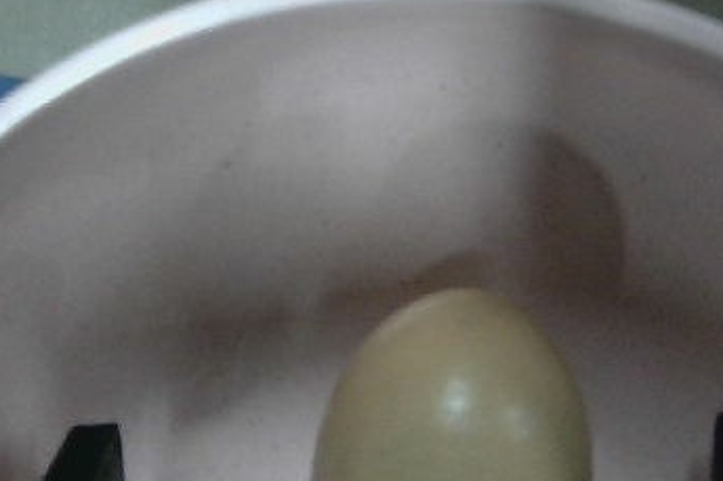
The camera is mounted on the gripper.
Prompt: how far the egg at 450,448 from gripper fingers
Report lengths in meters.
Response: roughly 0.022 m

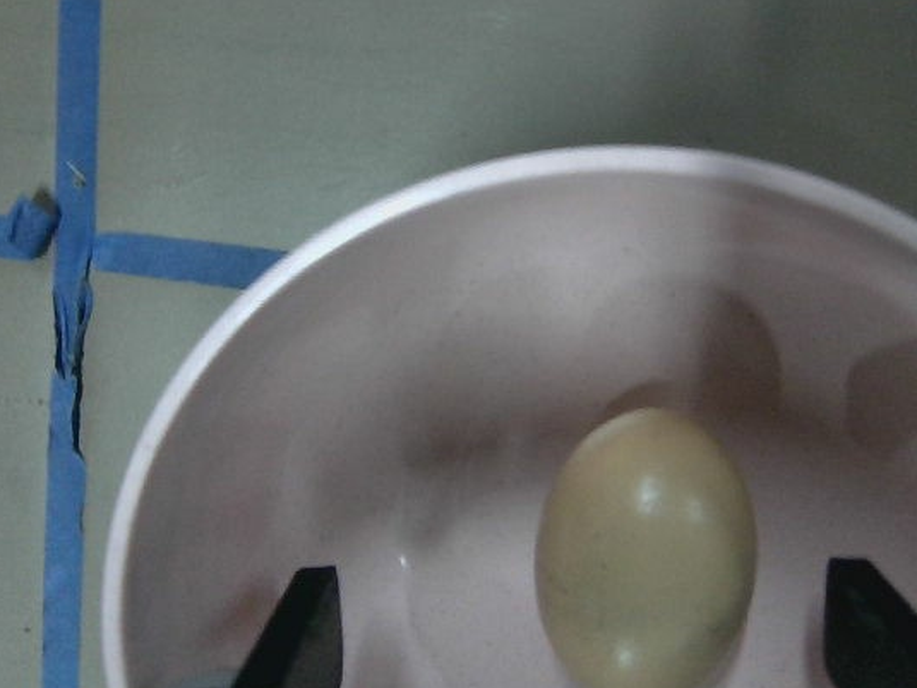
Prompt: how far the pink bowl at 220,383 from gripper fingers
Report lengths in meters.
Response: roughly 0.083 m

